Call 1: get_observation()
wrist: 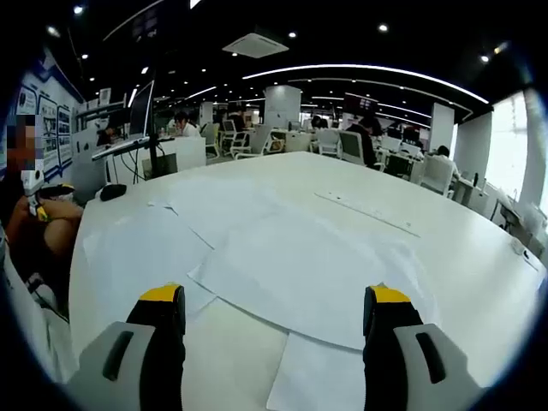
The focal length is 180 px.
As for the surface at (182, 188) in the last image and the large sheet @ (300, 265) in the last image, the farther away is the surface at (182, 188) in the last image.
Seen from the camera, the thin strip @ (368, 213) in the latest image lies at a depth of thirty-eight centimetres.
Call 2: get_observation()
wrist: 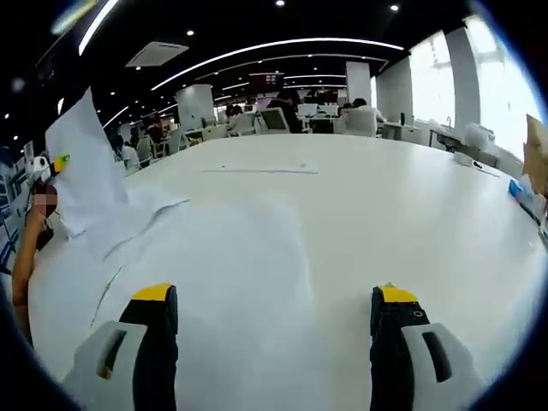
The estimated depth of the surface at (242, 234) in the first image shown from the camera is twenty-nine centimetres.
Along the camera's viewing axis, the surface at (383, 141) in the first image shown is two hundred fifty-eight centimetres out.
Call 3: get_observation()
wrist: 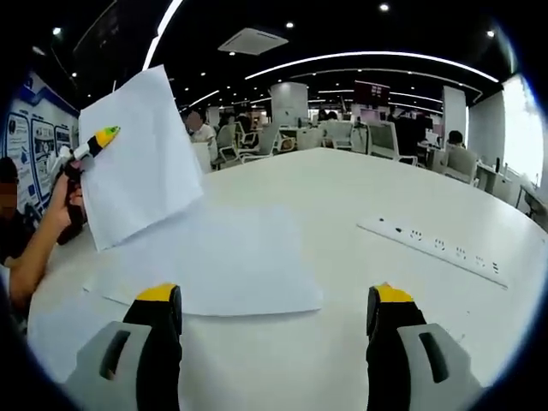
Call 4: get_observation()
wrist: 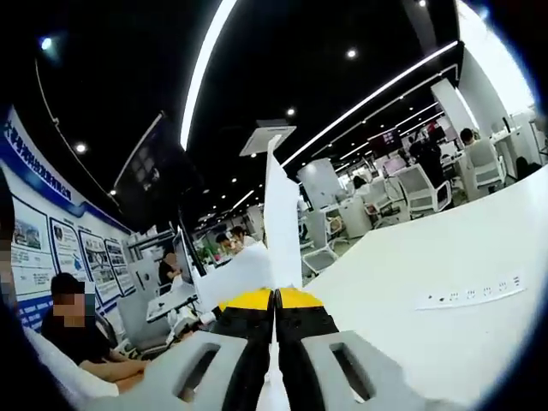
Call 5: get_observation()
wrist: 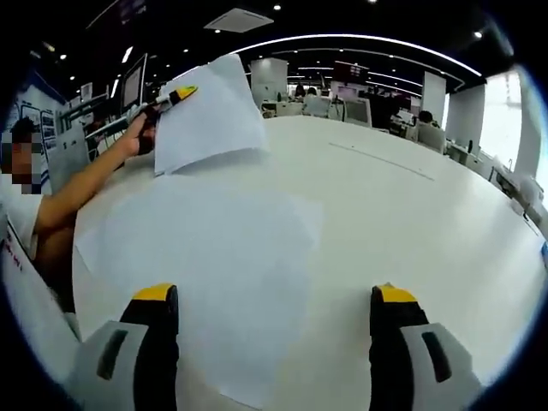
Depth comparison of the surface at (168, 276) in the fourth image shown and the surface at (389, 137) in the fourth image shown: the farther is the surface at (168, 276) in the fourth image shown.
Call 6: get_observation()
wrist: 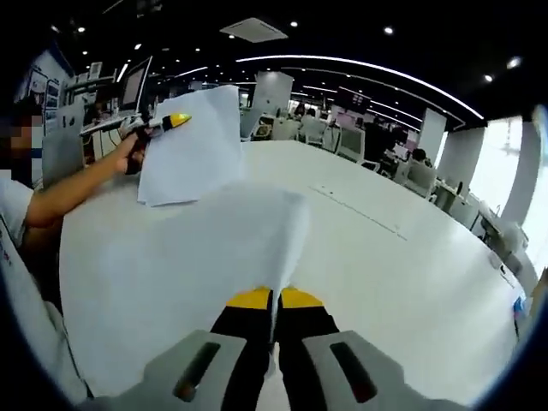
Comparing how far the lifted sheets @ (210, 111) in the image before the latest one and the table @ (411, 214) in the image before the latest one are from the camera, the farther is the lifted sheets.
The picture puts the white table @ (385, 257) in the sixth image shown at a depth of twenty-eight centimetres.
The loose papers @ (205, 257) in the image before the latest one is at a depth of fourteen centimetres.
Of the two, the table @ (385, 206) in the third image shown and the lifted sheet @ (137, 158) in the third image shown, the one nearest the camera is the lifted sheet.
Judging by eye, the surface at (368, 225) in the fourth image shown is three hundred thirty-eight centimetres from the camera.
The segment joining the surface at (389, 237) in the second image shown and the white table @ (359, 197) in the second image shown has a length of nine centimetres.
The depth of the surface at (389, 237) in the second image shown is sixteen centimetres.
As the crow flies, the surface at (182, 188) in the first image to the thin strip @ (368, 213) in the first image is forty-eight centimetres.
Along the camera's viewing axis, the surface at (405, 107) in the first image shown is three hundred ninety-two centimetres out.
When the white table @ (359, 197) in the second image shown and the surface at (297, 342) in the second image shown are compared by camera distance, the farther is the white table @ (359, 197) in the second image shown.
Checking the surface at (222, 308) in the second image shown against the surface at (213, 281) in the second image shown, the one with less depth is the surface at (222, 308) in the second image shown.
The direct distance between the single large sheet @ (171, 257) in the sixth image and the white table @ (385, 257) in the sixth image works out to thirty-five centimetres.
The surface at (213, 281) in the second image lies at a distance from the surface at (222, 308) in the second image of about three centimetres.
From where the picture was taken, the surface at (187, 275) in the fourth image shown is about sixty-seven centimetres away.
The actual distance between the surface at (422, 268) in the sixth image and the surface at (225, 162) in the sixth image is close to forty-six centimetres.
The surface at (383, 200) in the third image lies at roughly thirty centimetres from the camera.
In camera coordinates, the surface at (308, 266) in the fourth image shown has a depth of one hundred seventy-nine centimetres.
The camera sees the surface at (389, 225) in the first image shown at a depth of thirty-three centimetres.
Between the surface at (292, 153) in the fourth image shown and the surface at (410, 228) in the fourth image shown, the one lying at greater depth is the surface at (292, 153) in the fourth image shown.
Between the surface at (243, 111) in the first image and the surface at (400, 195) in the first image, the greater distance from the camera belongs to the surface at (243, 111) in the first image.
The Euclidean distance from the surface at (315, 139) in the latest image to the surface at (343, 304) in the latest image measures three hundred eighty centimetres.
